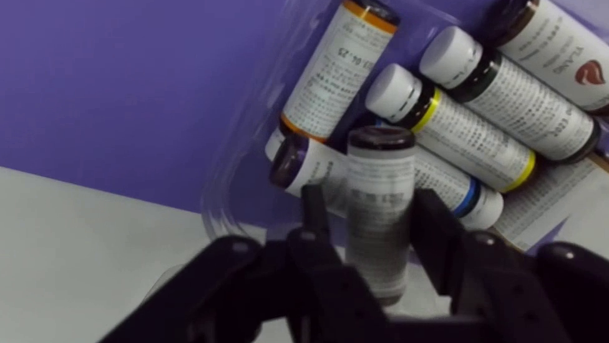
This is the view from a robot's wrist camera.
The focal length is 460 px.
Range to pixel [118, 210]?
9.8 in or so.
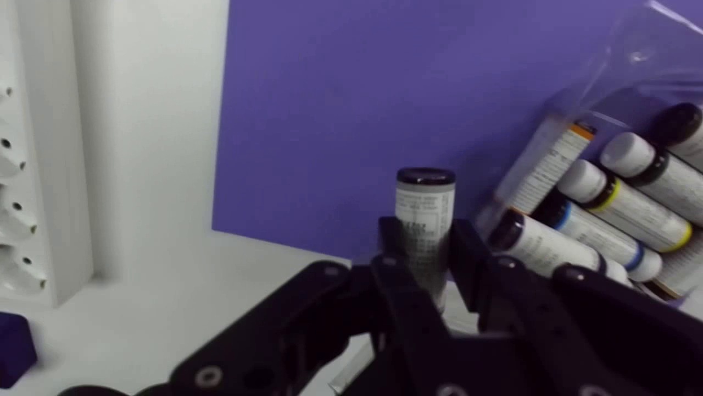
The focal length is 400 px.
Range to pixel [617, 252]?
9.6 in or so.
